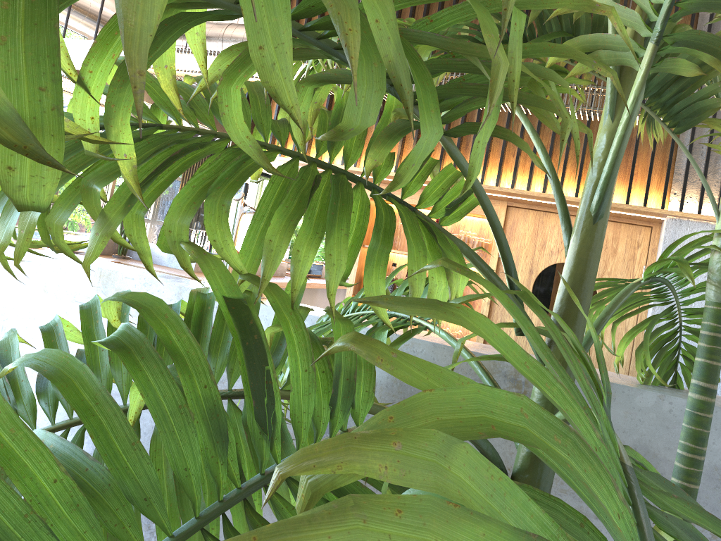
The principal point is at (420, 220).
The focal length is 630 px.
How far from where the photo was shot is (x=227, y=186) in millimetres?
950

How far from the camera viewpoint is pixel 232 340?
122 cm

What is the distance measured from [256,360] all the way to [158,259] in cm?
510

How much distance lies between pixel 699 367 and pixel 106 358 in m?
1.33

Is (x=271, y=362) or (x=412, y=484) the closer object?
(x=412, y=484)

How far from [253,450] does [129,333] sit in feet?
1.39

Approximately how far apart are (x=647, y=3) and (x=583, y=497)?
0.91 m

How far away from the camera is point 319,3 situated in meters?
0.65

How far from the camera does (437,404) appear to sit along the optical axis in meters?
0.36

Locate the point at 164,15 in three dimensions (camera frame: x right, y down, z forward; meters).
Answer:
(-0.34, -0.27, 0.83)

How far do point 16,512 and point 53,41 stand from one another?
0.49m

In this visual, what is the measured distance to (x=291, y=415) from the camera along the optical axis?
32.9 inches

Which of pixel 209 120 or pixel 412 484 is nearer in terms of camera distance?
pixel 412 484

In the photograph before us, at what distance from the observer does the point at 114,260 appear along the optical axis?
16.9ft

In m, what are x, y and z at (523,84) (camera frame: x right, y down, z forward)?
(0.15, -0.20, 0.90)

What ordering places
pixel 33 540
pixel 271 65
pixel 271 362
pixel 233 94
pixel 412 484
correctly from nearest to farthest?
pixel 412 484
pixel 271 65
pixel 33 540
pixel 271 362
pixel 233 94

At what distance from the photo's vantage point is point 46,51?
0.35 meters

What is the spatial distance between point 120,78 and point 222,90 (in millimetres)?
161

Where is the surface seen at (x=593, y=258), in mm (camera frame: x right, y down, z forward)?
(355, 77, 1282)

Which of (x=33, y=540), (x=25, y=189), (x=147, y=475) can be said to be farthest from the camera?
(x=147, y=475)

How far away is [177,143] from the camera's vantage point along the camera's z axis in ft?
3.39

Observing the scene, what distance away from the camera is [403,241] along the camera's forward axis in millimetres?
4855

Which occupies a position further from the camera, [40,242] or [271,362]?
[40,242]
